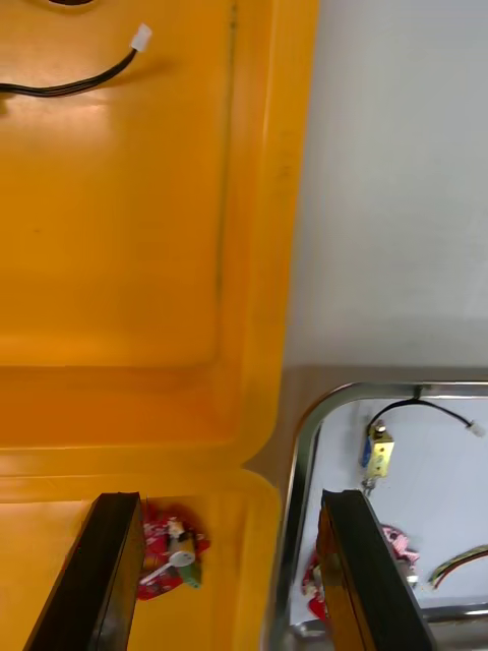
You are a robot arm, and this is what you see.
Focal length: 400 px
Checking: how far is the spot at pixel (202,40) from my camera right now? It's 18.1cm away.
dist the spot at pixel (202,40) to the spot at pixel (257,184)? Estimated: 9.1cm.
How far away from the viewer does the spot at pixel (85,440) sit? 17.1cm or so.
Estimate the depth separation of the spot at pixel (167,311) relative to the spot at pixel (258,496). Looks like 3.2cm.
The spot at pixel (23,163) — depth? About 18.8cm from the camera.
